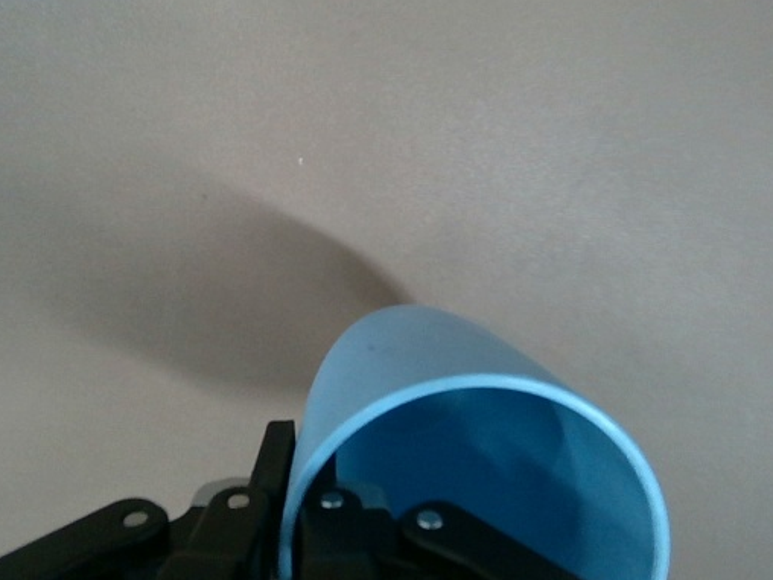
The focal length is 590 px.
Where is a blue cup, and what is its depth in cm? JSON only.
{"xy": [428, 410], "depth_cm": 23.1}
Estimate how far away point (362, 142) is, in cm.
21.2
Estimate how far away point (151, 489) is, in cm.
23.7
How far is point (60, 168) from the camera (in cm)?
20.6
